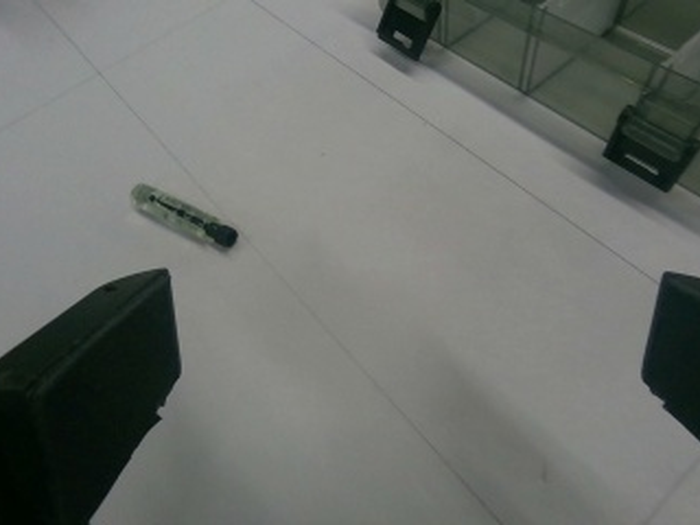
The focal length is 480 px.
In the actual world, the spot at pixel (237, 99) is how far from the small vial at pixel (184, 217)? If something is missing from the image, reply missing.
7.3cm
